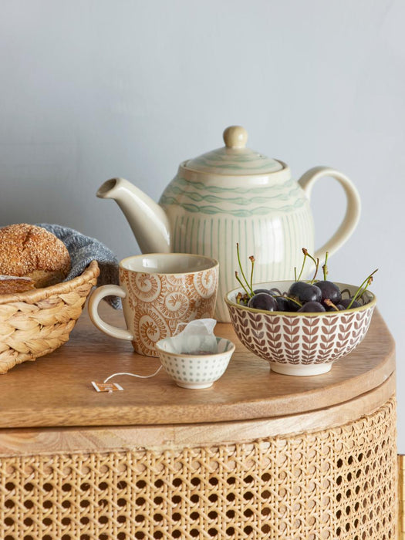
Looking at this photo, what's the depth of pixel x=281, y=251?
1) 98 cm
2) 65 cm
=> 1
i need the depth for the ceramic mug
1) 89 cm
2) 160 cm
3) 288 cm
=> 1
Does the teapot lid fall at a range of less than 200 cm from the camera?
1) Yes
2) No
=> 1
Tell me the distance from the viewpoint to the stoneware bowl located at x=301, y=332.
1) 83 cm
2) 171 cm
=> 1
